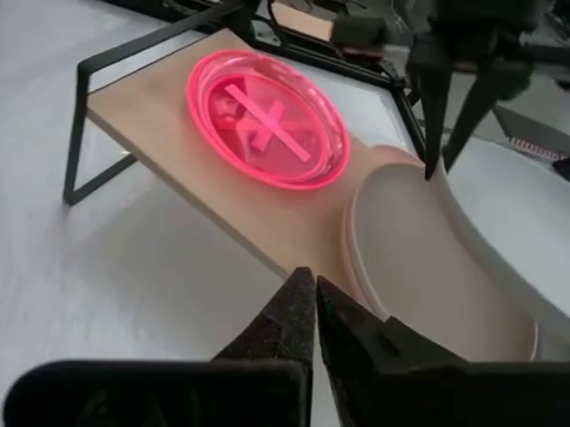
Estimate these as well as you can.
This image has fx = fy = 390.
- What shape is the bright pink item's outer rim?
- Its rim is round, appearing oval from this angle.
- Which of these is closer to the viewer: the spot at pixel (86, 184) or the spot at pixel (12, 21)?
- The spot at pixel (86, 184)
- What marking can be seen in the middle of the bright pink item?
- It has a pink cross or X made of two strips.
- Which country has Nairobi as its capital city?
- Kenya
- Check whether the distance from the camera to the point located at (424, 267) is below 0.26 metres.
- No
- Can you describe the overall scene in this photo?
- A dark gripper is seen working over a pale surface, with a light wooden board on a black metal frame nearby. A bright pink round dish sits on the board, and pale round dishes are at the right. More dark objects are blurred in the background.
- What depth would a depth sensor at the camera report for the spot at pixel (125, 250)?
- 0.381 metres
